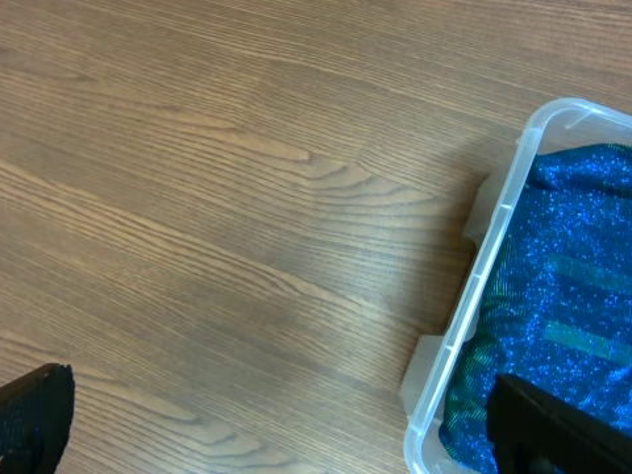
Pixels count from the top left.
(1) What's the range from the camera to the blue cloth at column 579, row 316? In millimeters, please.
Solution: I'd estimate 299 mm.
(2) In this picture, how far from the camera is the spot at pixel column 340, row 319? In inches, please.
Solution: It's roughly 16.6 in from the lens.
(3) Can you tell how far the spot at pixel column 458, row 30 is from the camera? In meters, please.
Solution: Somewhere near 0.453 m.
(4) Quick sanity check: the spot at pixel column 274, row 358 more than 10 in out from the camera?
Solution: yes
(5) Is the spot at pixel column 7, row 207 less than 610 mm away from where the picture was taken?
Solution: yes
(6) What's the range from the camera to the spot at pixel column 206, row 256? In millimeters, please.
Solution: Somewhere near 428 mm.
